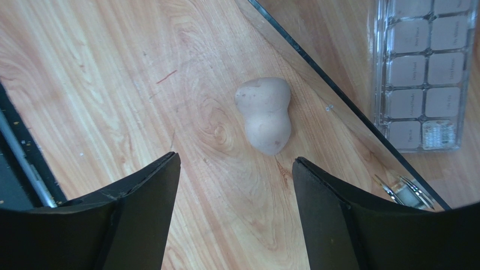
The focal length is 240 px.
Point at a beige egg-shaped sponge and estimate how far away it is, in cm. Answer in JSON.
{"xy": [264, 115], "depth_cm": 17.4}
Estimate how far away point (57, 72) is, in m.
0.209
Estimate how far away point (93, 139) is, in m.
0.215
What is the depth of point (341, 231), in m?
0.080
